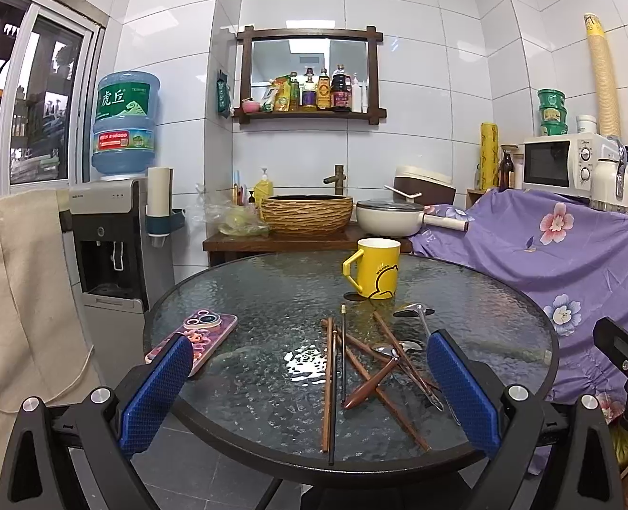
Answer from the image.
How far off is point (375, 54) from point (69, 303) (cm)? Leave out the unit. 184
Need depth of point (325, 74) from the camera. Report lengths in cm. Leave out the unit. 129
In the actual world, point (446, 73) is how far from point (365, 31) (cm)? Leave out the unit. 51
quick check: point (230, 296) or point (446, 73) closer to cam? point (230, 296)
Compute the depth difference, point (365, 31) minus point (69, 303). Report lengths in cm. Leave out the unit. 40
Say the depth of point (249, 88). Report lengths in cm. Leave out the unit. 132
What's the depth of point (375, 54) in this frame (cm)? Leave out the unit. 126
Can you estimate how far point (249, 88) is from point (230, 296) (cm)? Leave out the unit. 122
